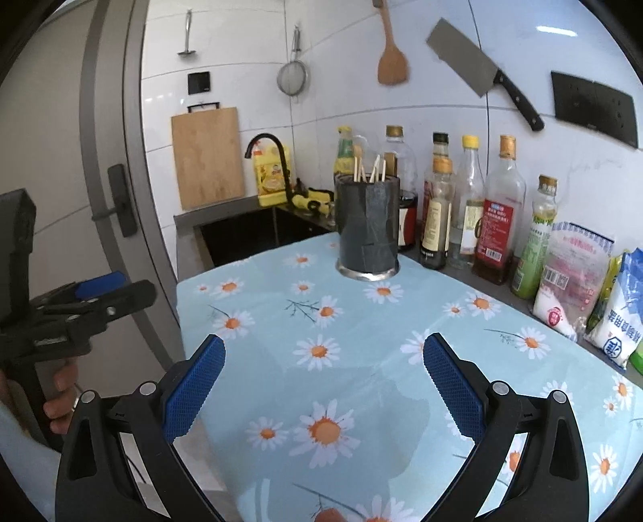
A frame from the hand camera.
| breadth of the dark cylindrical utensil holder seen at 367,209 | 10.3 centimeters |
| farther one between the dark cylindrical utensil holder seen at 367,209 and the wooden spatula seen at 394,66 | the wooden spatula |
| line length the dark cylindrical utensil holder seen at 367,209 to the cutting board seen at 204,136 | 72.7 centimeters |
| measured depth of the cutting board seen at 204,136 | 73.3 centimeters |
